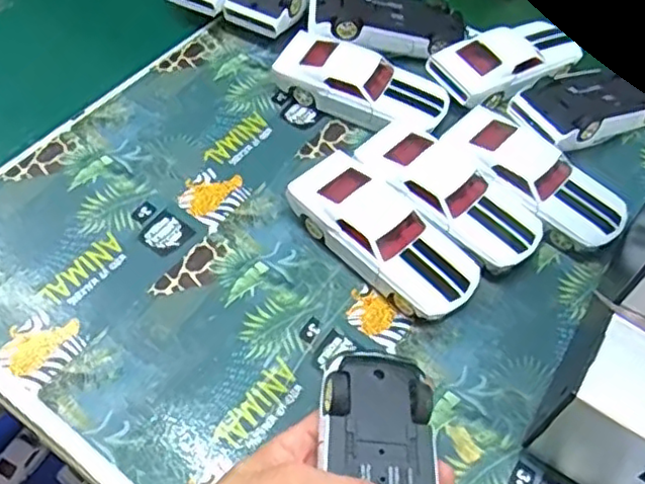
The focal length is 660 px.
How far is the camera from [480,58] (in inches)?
19.58

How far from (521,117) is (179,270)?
0.838ft

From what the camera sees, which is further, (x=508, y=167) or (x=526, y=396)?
(x=508, y=167)

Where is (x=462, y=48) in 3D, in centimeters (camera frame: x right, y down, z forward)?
(10.7, -14.8, 50.4)

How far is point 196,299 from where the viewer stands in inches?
15.88

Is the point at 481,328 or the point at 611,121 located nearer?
the point at 481,328

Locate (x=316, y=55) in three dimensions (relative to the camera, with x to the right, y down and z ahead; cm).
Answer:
(-0.4, -14.1, 49.7)

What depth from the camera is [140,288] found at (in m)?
0.403

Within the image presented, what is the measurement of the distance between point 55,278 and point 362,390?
0.211 meters

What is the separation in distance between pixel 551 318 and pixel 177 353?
8.97 inches

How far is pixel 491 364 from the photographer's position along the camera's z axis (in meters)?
0.388

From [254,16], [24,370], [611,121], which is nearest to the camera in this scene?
[24,370]

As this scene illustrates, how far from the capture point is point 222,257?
42.0 centimetres

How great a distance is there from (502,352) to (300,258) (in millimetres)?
137

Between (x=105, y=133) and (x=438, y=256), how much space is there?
25.2 cm

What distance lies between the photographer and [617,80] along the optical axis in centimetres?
50.3

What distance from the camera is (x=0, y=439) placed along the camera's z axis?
1012 mm

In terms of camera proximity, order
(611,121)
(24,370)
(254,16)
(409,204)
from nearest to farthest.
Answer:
(24,370), (409,204), (611,121), (254,16)

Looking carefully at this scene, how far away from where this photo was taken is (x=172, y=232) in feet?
1.404

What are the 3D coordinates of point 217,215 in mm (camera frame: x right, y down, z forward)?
(-70, -18, 438)

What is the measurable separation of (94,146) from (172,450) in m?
0.228

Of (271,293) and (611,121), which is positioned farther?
(611,121)

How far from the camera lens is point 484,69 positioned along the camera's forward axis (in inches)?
19.34
